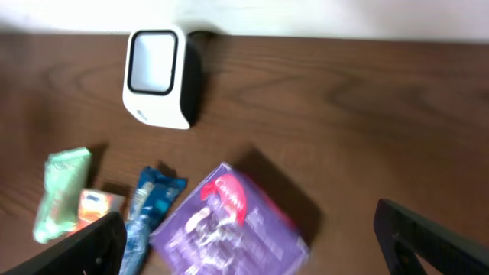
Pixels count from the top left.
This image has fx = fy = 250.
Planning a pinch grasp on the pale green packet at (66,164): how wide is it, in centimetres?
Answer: Approx. 4.8 cm
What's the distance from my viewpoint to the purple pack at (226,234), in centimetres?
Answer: Approx. 23.6 cm
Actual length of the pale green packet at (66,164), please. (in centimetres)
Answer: Approx. 12.0 cm
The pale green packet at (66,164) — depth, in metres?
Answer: Approx. 0.349 m
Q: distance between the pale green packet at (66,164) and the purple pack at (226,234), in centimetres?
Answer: Approx. 26.5 cm
